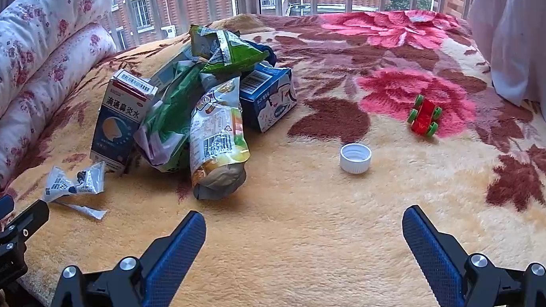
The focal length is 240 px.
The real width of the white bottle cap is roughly 3.2 cm.
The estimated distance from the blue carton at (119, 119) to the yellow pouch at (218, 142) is 12.1 cm.
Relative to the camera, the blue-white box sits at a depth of 27.5 cm.
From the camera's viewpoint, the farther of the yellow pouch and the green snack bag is the green snack bag.
